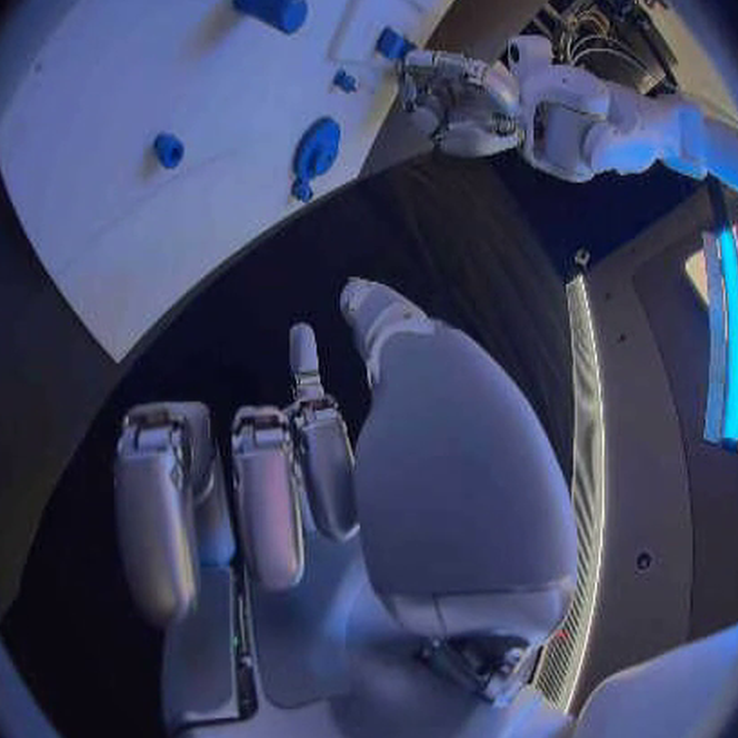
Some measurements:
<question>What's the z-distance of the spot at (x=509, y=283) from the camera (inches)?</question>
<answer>Approx. 51.8 inches</answer>
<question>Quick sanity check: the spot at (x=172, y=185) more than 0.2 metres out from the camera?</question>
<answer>No</answer>
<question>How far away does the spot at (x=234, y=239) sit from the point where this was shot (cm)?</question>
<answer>Approx. 21.7 centimetres</answer>
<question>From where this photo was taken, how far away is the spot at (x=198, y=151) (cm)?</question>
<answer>Approx. 10.9 centimetres</answer>
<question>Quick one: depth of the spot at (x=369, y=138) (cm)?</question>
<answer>Approx. 29.8 centimetres</answer>
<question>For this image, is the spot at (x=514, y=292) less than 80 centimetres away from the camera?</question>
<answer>No</answer>
